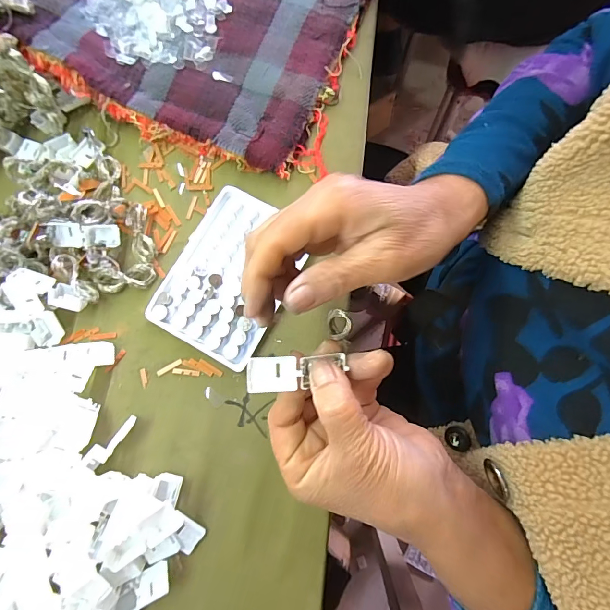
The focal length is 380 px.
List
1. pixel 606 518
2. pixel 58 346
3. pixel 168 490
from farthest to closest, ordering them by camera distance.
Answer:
pixel 58 346 → pixel 168 490 → pixel 606 518

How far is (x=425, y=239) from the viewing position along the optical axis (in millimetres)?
199

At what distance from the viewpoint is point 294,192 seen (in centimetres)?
32.8

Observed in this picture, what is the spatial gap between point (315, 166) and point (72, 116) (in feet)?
0.791

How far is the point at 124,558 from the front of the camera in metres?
0.251

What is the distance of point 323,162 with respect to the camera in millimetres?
327

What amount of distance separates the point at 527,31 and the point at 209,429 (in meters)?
0.758

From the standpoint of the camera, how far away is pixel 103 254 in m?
0.310

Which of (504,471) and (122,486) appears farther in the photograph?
(122,486)

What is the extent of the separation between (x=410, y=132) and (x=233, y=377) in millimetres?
1126

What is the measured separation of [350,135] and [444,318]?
19.7 cm

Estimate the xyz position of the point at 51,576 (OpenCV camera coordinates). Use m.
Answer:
(-0.168, 0.180, 0.251)

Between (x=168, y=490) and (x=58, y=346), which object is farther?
(x=58, y=346)

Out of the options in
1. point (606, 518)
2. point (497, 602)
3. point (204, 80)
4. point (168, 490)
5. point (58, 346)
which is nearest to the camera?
point (606, 518)

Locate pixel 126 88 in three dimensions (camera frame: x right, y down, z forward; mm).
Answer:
(-158, -193, 337)

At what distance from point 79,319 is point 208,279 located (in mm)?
115

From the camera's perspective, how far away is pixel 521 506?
0.215 metres

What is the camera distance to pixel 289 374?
8.42 inches

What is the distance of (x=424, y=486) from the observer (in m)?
0.194

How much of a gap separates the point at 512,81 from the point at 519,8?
1.468ft

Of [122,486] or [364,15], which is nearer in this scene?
[122,486]

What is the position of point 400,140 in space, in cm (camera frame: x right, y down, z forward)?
(29.4, -50.7, 117.1)

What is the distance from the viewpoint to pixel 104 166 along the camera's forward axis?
33.8cm
